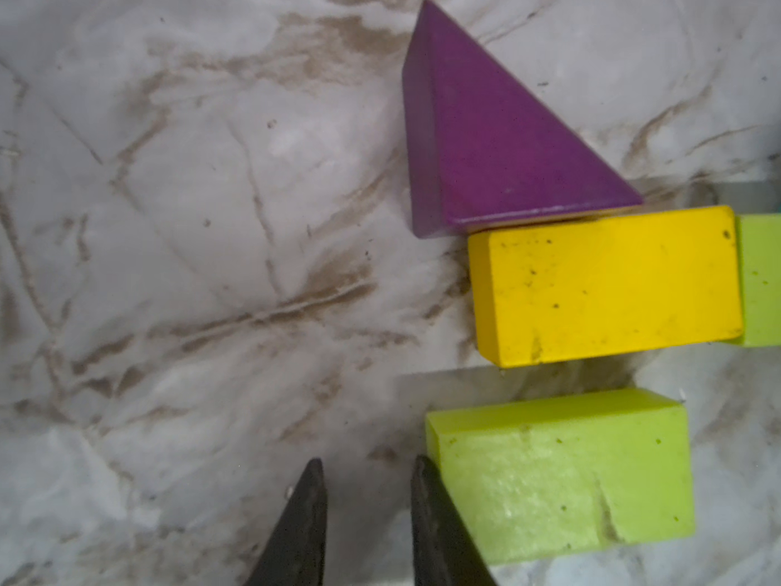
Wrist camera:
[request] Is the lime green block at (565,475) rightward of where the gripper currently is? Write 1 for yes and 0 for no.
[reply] 1
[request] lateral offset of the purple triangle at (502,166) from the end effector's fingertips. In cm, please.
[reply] Right 2.5 cm
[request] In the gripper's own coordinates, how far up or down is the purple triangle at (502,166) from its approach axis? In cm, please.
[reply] Up 7.1 cm
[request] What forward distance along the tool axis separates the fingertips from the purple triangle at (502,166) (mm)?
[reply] 8 mm
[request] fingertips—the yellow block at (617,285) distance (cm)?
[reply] 7.4 cm
